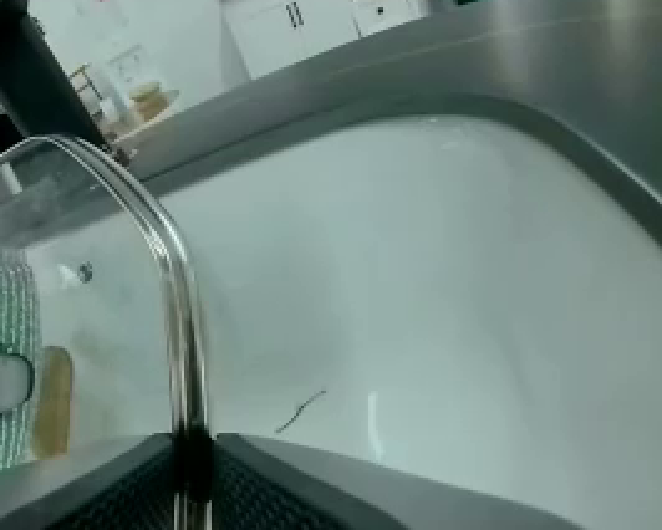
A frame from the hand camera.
estimated 3D distance, pixel (140, 55) to pixel (177, 195): 2229 mm
camera range to pixel (140, 55): 1791 mm
camera depth of pixel (115, 105): 1694 mm
d(pixel (332, 337), pixel (503, 180)): 115 mm
estimated depth of pixel (339, 446): 191 mm
estimated 3D distance, pixel (115, 105) to pixel (220, 362): 2051 mm
farther from lens, pixel (177, 195) or pixel (332, 337): pixel (332, 337)
